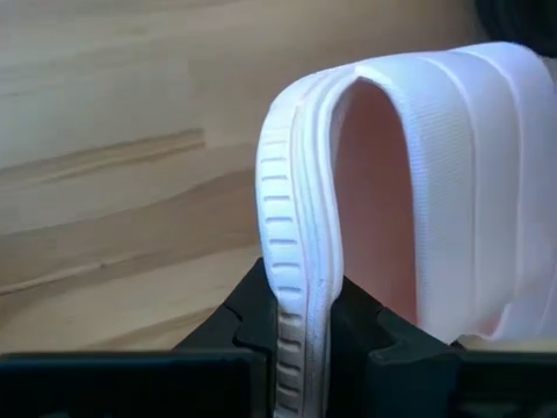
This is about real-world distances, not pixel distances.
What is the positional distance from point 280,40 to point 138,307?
0.157 meters

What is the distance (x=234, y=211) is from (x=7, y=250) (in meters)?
0.110

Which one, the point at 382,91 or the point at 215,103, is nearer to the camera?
the point at 382,91

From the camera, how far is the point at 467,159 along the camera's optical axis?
0.384 feet

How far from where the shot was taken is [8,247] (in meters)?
0.170

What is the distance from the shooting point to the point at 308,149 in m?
0.084

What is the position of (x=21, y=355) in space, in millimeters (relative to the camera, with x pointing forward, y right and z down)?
(34, -24, 14)

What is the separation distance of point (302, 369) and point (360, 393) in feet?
0.064

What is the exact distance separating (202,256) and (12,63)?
4.83 inches

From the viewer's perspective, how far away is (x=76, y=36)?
0.511 ft

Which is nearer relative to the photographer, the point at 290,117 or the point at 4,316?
the point at 290,117

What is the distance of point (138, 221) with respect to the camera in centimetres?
18.7

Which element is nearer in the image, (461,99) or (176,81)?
(461,99)

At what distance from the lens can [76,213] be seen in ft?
0.577

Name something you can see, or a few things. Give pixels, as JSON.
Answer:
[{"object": "pink slide", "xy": [412, 197]}]

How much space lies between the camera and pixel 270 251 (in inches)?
3.24

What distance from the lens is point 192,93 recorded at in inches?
7.02

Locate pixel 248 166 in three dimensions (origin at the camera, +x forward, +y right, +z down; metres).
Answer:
(0.198, -0.016, -0.022)
